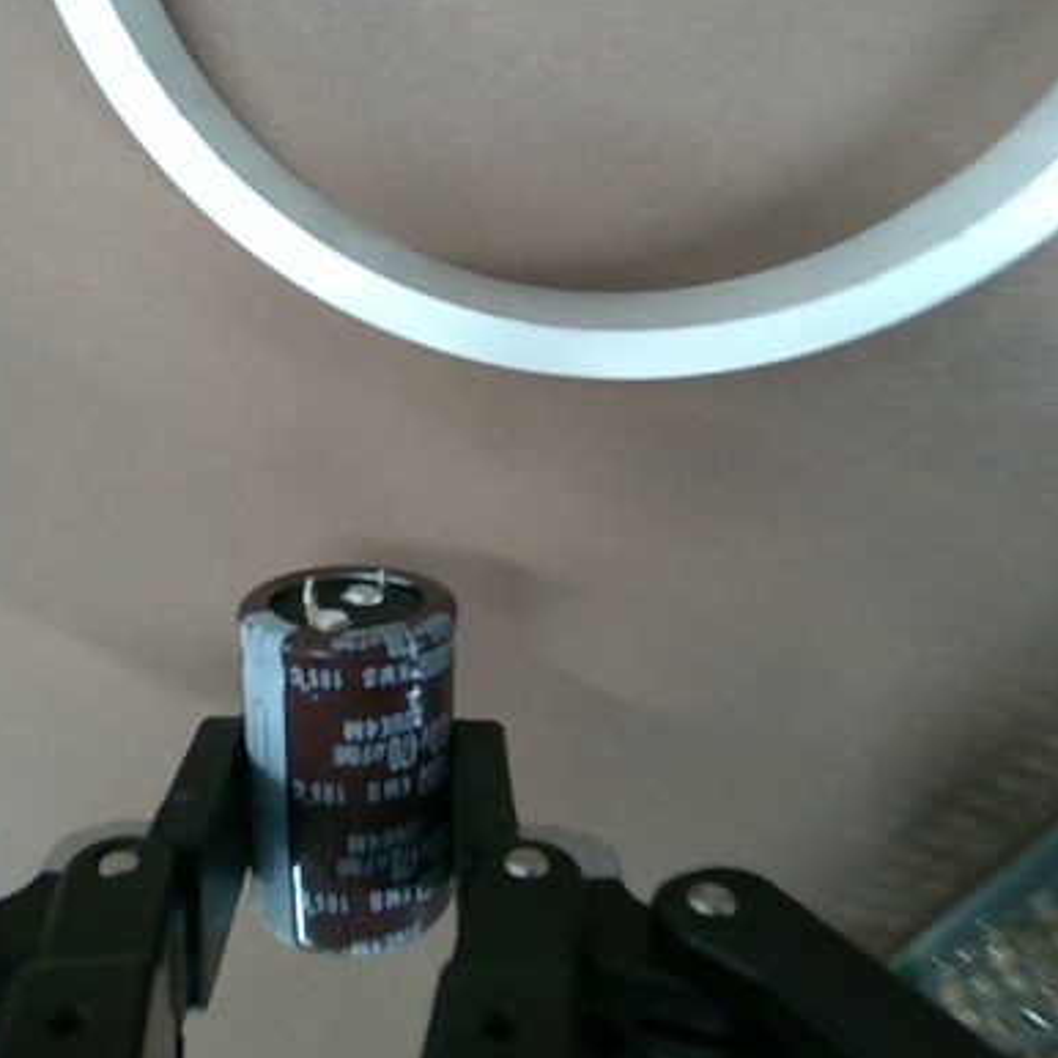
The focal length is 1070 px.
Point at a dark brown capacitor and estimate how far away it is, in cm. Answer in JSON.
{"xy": [346, 749], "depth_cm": 14.0}
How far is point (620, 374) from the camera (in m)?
0.14
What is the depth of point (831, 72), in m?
0.15
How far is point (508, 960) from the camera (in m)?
0.10
